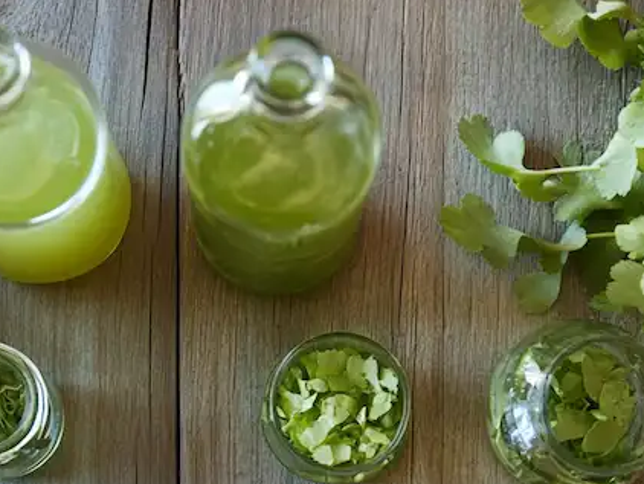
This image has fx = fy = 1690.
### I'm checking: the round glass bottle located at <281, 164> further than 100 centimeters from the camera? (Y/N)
N

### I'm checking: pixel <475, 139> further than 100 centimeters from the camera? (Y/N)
N

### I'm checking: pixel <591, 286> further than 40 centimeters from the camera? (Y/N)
Y

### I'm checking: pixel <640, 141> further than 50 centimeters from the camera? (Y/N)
Y

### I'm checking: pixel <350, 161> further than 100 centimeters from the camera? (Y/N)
N

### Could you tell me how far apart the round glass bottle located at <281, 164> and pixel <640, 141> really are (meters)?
Somewhere around 0.166 meters.

